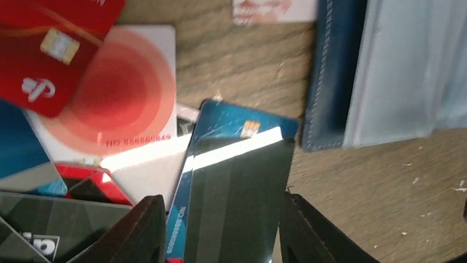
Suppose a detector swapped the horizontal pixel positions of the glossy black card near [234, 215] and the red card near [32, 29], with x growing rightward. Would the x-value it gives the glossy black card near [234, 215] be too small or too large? too small
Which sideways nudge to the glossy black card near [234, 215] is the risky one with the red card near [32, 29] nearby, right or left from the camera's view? left
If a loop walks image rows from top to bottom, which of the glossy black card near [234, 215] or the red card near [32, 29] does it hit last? the glossy black card
